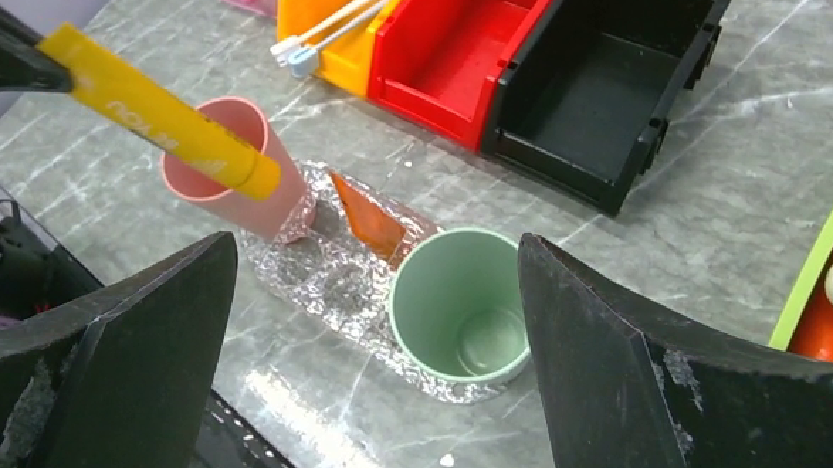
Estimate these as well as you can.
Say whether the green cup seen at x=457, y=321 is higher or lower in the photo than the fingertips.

lower

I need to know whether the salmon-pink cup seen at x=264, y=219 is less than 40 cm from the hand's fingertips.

yes

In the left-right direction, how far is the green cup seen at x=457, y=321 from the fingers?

right: 5.3 cm

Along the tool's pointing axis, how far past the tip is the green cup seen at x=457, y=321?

about 10.4 cm

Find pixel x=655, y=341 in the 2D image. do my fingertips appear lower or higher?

higher

